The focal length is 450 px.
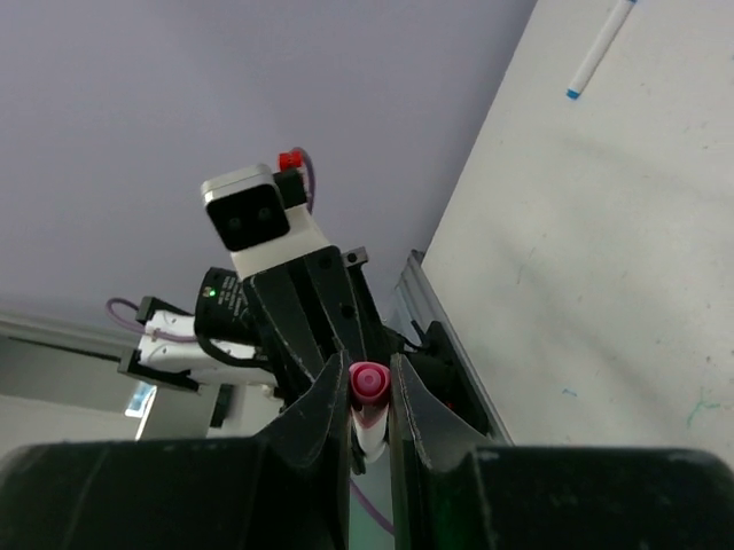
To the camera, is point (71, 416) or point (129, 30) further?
point (71, 416)

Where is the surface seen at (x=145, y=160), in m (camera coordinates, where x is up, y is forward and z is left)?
(0.177, 0.653, 0.337)

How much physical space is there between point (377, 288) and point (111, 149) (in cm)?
47.0

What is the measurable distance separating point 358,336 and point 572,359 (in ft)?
0.747

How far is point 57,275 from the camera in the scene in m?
0.721

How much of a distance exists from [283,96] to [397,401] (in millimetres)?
627

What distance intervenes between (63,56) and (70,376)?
85.70 inches

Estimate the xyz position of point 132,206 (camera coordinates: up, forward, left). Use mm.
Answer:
(115, 684, 373)

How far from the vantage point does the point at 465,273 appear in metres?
0.598

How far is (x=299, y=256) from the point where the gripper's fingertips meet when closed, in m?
0.128

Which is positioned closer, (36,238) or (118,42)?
(118,42)

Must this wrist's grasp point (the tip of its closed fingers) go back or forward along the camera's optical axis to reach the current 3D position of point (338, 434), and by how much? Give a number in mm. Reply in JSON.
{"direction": "back", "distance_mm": 68}

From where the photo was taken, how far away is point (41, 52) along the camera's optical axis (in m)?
0.566

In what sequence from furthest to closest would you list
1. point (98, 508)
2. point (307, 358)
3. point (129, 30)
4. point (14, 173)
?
point (14, 173) → point (129, 30) → point (307, 358) → point (98, 508)

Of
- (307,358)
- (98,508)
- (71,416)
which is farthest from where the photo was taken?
(71,416)

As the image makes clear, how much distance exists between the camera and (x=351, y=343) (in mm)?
235

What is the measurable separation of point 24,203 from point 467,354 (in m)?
0.669

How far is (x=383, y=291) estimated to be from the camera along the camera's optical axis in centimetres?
83.0

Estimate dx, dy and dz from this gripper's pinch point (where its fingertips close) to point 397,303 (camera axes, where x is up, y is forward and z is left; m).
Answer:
(-0.020, 0.659, -0.039)

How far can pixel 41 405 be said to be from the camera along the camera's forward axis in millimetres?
2147

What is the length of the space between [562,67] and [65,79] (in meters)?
0.621

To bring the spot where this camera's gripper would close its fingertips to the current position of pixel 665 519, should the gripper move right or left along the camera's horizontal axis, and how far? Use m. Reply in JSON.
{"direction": "right", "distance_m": 0.021}

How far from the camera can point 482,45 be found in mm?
645

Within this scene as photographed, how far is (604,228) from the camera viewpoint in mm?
380

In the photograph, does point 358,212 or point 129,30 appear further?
point 358,212

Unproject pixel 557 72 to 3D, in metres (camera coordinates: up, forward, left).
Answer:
(0.236, 0.503, -0.205)

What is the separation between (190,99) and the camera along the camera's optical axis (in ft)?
2.041
